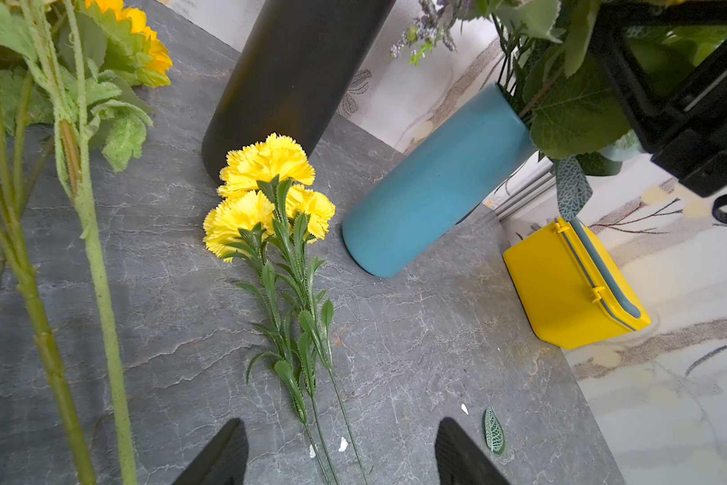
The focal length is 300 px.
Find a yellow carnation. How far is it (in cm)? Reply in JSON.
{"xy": [269, 159], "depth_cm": 22.4}
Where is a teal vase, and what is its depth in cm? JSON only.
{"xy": [462, 160], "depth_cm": 26.6}
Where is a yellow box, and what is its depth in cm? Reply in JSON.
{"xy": [578, 298], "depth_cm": 54.4}
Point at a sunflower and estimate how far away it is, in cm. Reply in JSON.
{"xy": [136, 56], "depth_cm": 25.9}
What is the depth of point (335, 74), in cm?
22.5
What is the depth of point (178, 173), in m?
0.277
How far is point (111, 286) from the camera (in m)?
0.204
